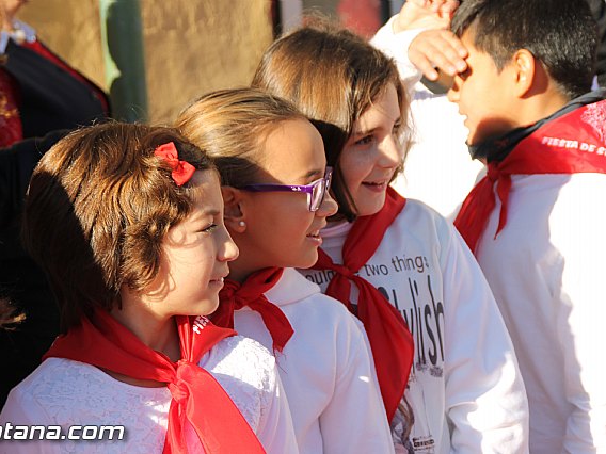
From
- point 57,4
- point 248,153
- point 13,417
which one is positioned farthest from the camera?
point 57,4

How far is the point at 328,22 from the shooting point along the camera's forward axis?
5351mm

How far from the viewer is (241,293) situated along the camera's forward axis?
171 inches

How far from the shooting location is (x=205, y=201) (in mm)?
3918

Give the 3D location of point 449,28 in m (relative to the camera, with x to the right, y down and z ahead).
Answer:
(0.47, -0.64, 6.13)

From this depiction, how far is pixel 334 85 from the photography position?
189 inches

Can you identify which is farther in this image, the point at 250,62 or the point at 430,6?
the point at 250,62

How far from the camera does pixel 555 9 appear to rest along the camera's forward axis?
19.5 ft

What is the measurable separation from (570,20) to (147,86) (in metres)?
2.45

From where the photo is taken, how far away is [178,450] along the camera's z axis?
365 cm

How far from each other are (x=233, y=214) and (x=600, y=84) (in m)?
4.01

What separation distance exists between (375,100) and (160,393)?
130 cm

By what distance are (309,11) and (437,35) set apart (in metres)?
3.18

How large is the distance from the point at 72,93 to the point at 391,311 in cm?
182

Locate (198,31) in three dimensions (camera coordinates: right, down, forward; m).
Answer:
(-0.45, -0.85, 8.24)

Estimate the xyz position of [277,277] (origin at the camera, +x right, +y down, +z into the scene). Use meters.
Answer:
(-0.06, 0.12, 4.49)

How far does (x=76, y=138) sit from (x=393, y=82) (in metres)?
1.25

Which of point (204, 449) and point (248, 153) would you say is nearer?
point (204, 449)

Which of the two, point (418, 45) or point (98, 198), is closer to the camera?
point (98, 198)

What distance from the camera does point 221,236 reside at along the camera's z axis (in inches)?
155

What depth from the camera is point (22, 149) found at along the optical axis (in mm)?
5255

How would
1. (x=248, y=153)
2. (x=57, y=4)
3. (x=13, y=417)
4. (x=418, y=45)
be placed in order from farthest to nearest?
1. (x=57, y=4)
2. (x=418, y=45)
3. (x=248, y=153)
4. (x=13, y=417)

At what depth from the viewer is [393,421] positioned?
189 inches
